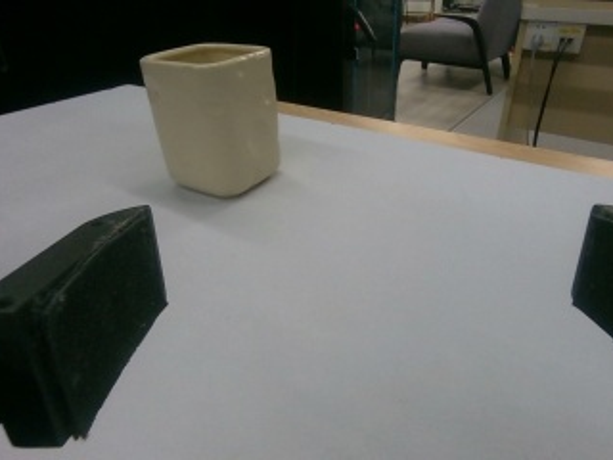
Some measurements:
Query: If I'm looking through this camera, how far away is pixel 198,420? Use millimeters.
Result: Maybe 186 mm.
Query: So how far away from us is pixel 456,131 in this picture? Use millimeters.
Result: Somewhere near 2443 mm.
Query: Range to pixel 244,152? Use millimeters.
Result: Estimated at 339 mm.
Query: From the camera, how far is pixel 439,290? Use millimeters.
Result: 245 mm or so.
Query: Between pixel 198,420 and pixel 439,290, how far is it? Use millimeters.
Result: Around 148 mm, point to point.
